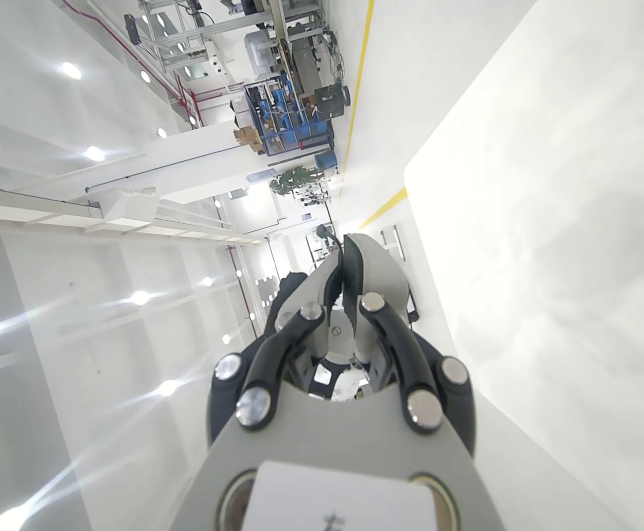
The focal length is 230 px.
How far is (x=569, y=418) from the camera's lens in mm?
303

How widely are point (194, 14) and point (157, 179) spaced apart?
2828 millimetres

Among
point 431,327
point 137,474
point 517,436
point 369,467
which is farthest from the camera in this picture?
point 137,474

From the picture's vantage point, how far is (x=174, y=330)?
4.835 meters

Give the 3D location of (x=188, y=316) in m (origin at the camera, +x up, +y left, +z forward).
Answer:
(-1.615, 3.626, 5.308)

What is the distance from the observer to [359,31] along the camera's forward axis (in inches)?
83.76

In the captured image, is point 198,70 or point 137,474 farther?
point 198,70

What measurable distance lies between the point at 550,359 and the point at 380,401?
387mm

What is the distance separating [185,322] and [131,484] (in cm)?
265.3

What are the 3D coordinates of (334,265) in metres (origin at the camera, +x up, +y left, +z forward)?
(-0.009, 0.004, 0.114)

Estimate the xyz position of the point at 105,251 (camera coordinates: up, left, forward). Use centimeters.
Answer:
(-5.8, 427.9, 408.2)

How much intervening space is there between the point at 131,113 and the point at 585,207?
6.929m

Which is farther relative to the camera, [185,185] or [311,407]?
[185,185]

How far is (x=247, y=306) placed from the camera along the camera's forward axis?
7.457 meters

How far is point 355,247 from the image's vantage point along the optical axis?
0.365ft

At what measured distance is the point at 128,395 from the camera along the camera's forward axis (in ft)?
12.103

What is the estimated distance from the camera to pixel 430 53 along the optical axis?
1.315 m

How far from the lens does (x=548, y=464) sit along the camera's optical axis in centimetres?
140.8

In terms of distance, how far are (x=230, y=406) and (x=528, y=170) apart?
348mm

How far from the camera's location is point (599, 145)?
0.194 m

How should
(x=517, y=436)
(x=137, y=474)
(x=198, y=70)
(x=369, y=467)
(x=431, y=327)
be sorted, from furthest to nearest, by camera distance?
(x=198, y=70) > (x=137, y=474) > (x=431, y=327) > (x=517, y=436) > (x=369, y=467)

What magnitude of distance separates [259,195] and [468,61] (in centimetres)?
707.0

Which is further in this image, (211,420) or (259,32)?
(259,32)
